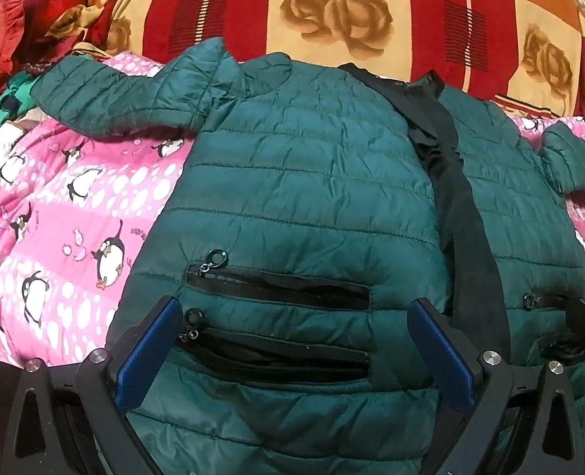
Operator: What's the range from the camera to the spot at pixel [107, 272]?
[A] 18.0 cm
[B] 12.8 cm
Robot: [A] 18.0 cm
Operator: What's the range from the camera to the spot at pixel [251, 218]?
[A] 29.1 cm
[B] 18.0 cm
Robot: [B] 18.0 cm
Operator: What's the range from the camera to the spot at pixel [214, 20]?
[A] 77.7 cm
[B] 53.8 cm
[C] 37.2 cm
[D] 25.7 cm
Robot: [C] 37.2 cm
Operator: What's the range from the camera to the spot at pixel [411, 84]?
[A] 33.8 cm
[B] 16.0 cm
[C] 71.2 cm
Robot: [A] 33.8 cm
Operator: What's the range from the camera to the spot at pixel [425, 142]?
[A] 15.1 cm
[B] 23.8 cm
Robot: [B] 23.8 cm
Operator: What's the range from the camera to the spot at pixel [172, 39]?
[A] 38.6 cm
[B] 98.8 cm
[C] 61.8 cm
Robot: [A] 38.6 cm
